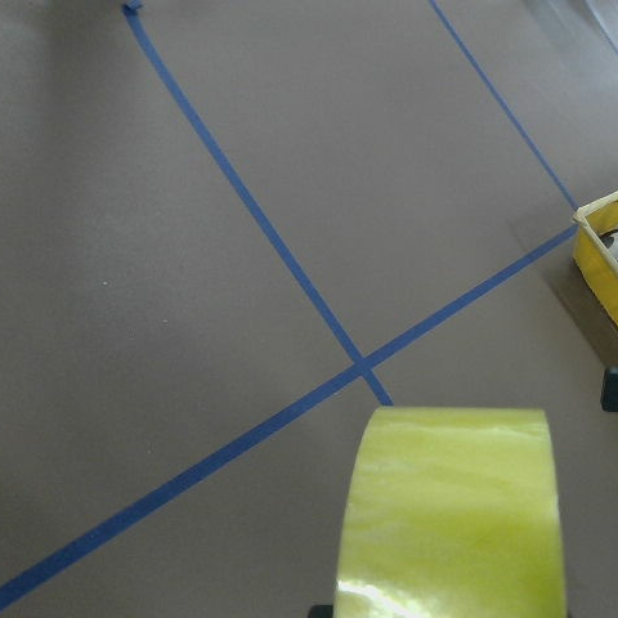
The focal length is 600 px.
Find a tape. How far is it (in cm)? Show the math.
Position in the image: (452, 522)
Opposite edges: (345, 513), (558, 513)
Size in the image = 558 - 345 = 213 px
Real size ≈ 5.0 cm
Depth = focal length · real size / size in the image = 600 · 5.0 / 213 = 14.1 cm
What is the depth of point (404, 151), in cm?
59.7
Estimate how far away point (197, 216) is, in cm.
44.1
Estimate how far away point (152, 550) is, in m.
0.336
